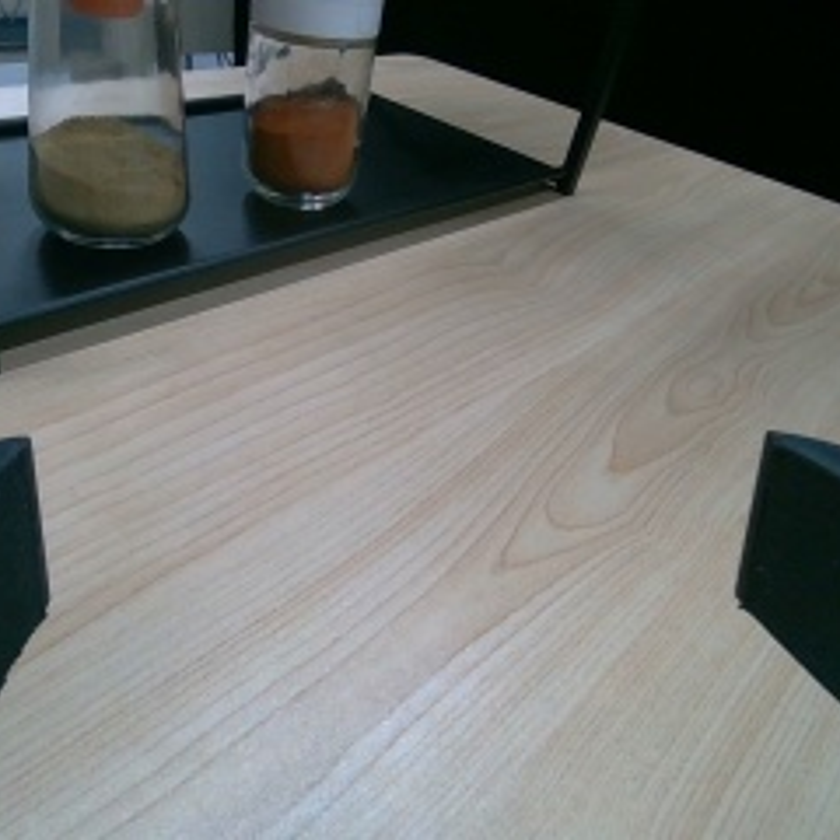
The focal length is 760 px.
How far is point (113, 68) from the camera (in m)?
0.320
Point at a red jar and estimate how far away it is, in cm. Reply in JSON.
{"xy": [309, 106], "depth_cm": 40.2}
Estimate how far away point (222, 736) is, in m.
0.196
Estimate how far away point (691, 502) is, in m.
0.295
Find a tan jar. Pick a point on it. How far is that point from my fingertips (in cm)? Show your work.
Where the fingertips would meet: pixel (376, 471), depth ≈ 11.4 cm
Tan jar: pixel (106, 120), depth ≈ 33.0 cm
Forward = object depth − fingertip depth = 33.0 − 11.4 = 21.6 cm
Right of the fingertips ≈ -9.9 cm
Down from the fingertips ≈ -13.8 cm
Distance = √(forward² + right² + down²) = √(21.6² + (-9.9)² + (-13.8)²) = 27.5 cm
